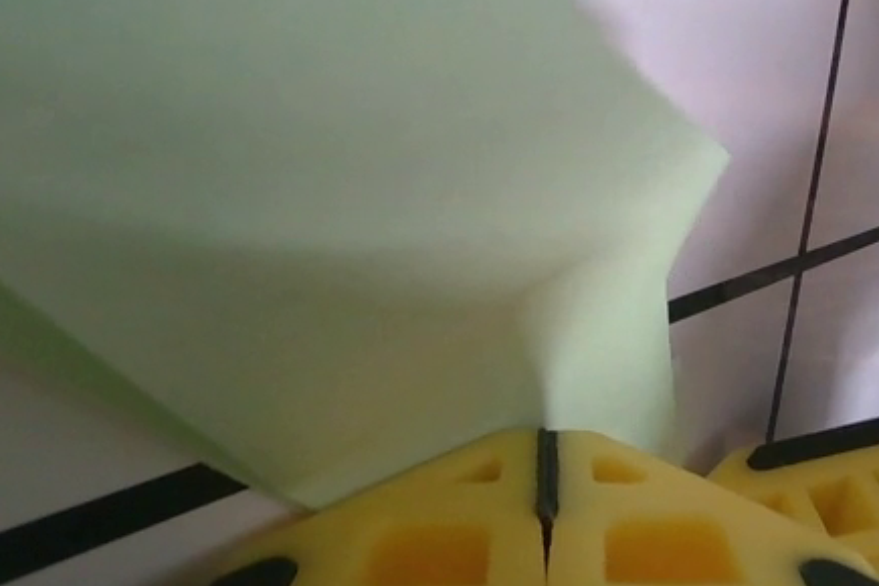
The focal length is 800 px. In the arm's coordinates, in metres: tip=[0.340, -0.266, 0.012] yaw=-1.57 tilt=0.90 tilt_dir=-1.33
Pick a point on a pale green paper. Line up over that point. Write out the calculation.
Pale green paper: pixel (263, 102)
Where the gripper would land: (519, 455)
Gap right in the picture: about -0.030 m
Gap up in the picture: about 0.047 m
Picture right, in the arm's axes = (cos(yaw), sin(yaw)) = (cos(-1.57), sin(-1.57)) = (0.001, -1.000)
Picture up, in the arm's axes = (-sin(yaw), cos(yaw)) = (1.000, 0.001)
Move = gap right * picture right + gap up * picture up = -0.030 * (0.001, -1.000) + 0.047 * (1.000, 0.001) = (0.047, 0.030) m
Goal = tip + move = (0.340, -0.266) + (0.047, 0.030) = (0.387, -0.236) m
Length of the move = sqrt(0.047^2 + 0.030^2) = 0.056 m
Lined up before moving (within 0.02 m)? 0.056 >= 0.02, so no
